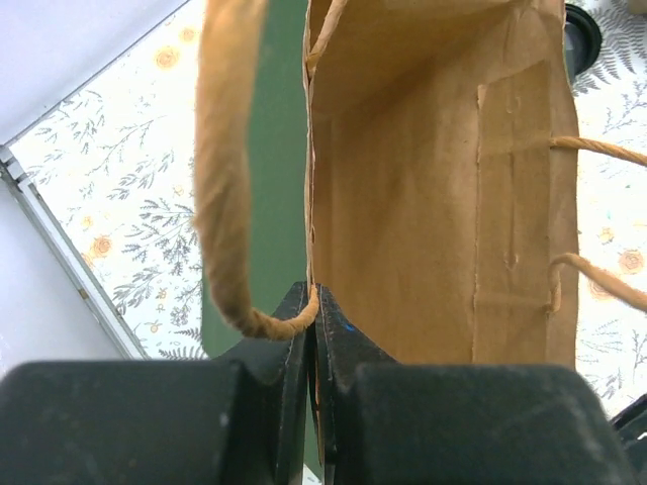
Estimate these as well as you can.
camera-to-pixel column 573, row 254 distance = 0.16 m
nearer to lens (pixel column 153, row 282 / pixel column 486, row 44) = Pixel column 486, row 44
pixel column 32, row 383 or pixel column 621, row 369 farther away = Pixel column 621, row 369
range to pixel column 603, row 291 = 0.44 m
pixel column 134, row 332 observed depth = 0.48 m
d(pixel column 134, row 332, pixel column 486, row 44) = 0.46 m
